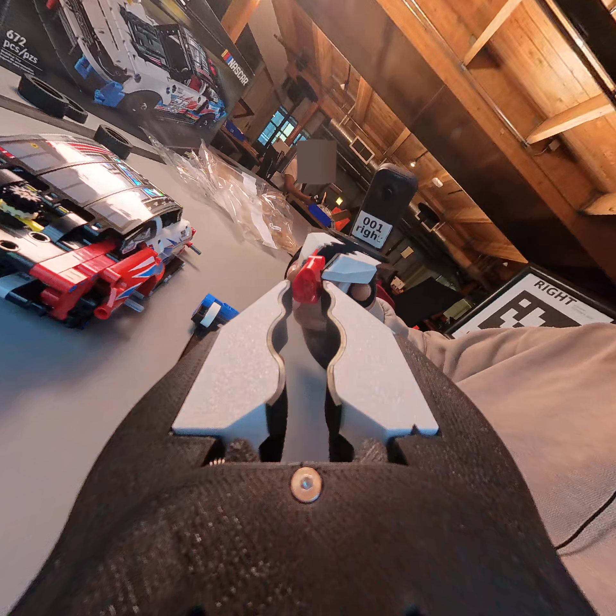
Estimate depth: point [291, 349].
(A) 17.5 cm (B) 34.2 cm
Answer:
(B) 34.2 cm
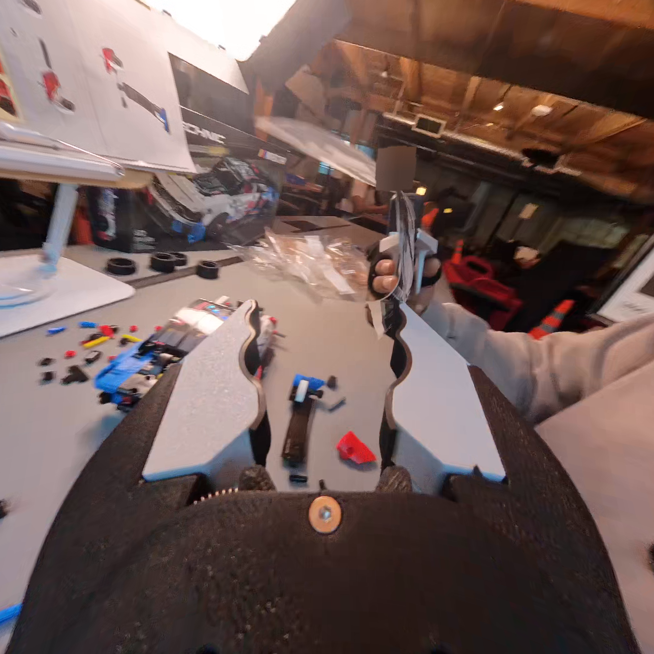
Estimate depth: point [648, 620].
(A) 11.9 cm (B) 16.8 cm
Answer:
(B) 16.8 cm
